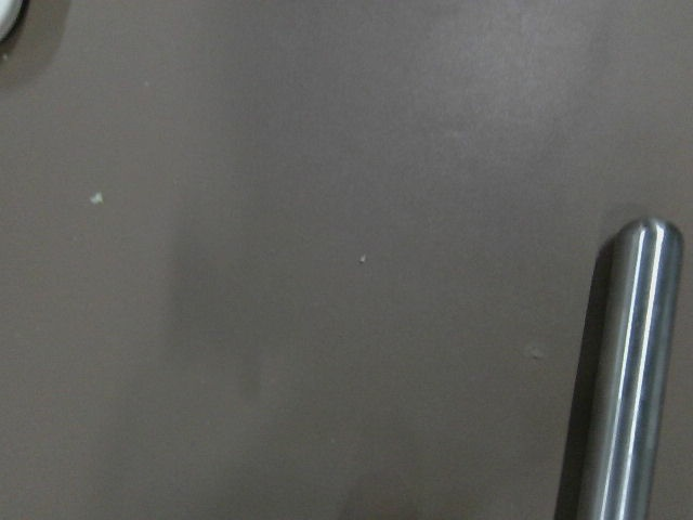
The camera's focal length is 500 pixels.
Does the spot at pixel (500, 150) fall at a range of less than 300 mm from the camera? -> Yep.
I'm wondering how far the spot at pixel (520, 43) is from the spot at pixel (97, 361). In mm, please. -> 234 mm.
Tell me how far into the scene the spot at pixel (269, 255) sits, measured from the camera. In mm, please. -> 222 mm.
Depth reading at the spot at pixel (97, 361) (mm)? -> 223 mm.
